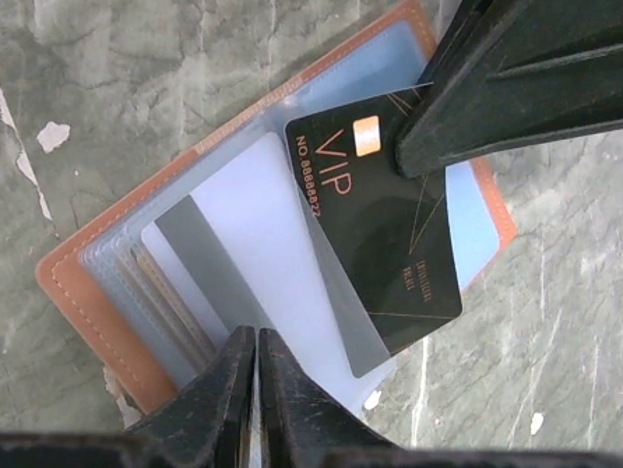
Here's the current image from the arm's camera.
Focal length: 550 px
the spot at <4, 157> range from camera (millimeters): 133
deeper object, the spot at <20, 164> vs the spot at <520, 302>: spot at <520, 302>
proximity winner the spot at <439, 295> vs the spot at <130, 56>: spot at <130, 56>
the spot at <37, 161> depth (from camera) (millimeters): 137
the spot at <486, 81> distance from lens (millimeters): 164
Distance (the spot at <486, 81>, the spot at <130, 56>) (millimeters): 101
